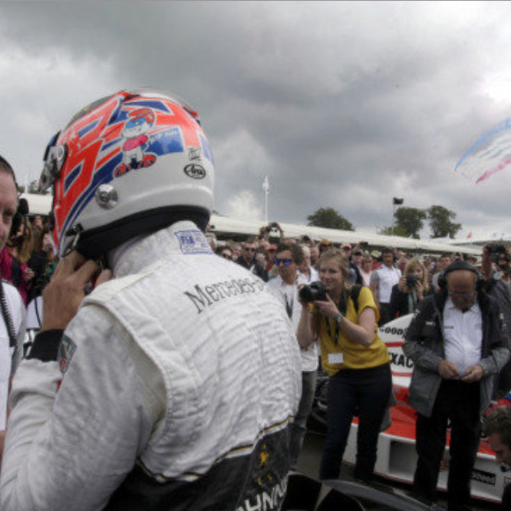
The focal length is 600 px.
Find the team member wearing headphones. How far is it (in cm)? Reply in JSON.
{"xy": [453, 376], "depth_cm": 360.8}
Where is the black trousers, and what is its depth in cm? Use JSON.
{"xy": [461, 441], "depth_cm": 363.9}
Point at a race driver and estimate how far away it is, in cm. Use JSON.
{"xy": [146, 339], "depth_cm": 128.2}
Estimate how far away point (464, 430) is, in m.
3.62
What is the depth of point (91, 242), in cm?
158.7
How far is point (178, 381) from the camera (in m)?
1.28
